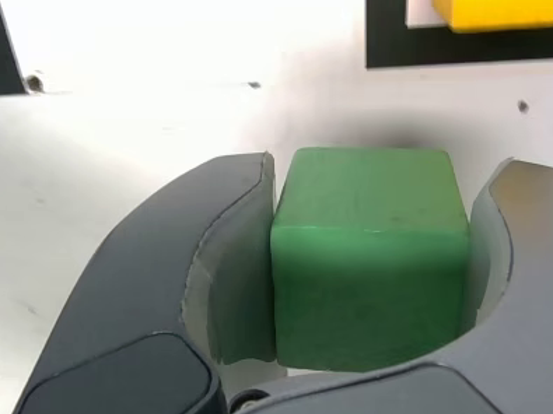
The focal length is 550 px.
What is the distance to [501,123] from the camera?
0.856 ft

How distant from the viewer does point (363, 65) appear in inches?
9.97

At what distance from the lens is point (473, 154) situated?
0.269 meters

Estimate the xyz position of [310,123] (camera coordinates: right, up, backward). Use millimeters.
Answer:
(16, 41, -269)

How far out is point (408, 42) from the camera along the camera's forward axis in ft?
0.810

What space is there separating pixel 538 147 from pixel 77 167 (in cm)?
23.5

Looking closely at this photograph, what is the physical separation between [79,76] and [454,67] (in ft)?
0.588

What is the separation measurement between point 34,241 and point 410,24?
237 mm

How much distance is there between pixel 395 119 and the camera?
0.264m

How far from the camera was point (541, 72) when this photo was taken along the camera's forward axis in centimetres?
24.8

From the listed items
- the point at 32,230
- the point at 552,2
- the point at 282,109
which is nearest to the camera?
the point at 552,2

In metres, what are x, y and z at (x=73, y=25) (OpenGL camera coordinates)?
(-0.096, 0.086, -0.256)

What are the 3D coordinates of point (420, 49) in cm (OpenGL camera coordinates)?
(6.5, 7.1, -24.8)

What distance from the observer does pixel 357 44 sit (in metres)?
0.249

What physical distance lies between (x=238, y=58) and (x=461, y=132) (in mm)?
112

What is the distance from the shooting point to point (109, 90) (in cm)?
26.9

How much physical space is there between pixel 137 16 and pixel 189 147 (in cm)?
6.8

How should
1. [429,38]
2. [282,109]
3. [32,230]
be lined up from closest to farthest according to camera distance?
[429,38] → [282,109] → [32,230]

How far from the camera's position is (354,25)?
0.245 m

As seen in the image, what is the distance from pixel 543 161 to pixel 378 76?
9.3cm

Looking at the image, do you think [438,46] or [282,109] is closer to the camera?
[438,46]

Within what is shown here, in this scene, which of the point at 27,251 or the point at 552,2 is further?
the point at 27,251

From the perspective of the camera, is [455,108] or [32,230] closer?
[455,108]
